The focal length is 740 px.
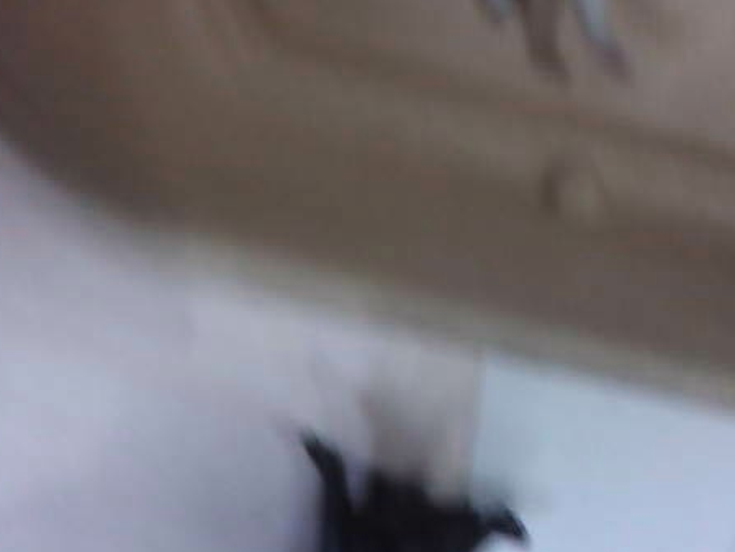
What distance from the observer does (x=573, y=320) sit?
13.5 cm

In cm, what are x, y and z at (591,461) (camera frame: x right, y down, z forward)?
(4.3, 3.5, 14.0)

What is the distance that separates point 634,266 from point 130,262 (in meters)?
0.09

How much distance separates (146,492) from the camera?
141 millimetres

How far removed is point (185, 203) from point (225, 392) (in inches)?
1.38

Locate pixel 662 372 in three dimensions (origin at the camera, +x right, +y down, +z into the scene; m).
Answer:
(0.055, 0.018, 0.137)

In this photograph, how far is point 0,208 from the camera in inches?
5.24

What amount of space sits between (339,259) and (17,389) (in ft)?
0.21

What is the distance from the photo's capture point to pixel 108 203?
133 millimetres

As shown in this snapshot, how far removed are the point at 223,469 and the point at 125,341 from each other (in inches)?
1.19

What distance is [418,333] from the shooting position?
0.14 metres

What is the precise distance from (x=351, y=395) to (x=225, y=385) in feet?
0.08

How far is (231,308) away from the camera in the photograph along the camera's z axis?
13.6 cm

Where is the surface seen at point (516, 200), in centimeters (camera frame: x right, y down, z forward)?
(2.6, -1.3, 13.2)

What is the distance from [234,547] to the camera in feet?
0.47

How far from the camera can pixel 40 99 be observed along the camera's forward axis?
5.13 inches

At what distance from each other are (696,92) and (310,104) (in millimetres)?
66

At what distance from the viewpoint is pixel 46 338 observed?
13.7cm
